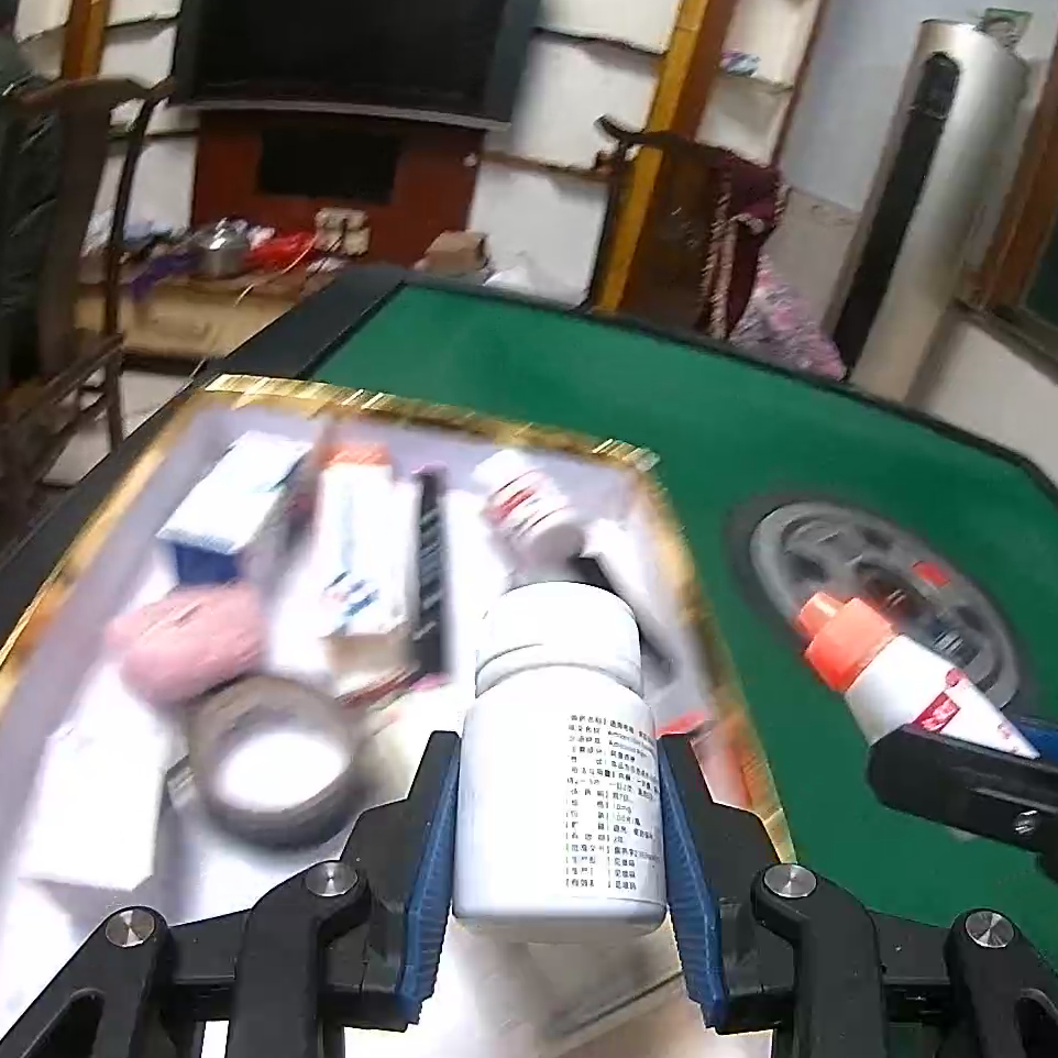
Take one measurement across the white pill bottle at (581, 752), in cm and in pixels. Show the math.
Actual span ≈ 3.1 cm
Edges: (461, 752), (657, 752)
Apparent span = 657 - 461 = 196 px
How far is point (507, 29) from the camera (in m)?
1.53
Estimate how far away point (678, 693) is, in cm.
24.4
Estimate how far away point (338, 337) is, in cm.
47.9
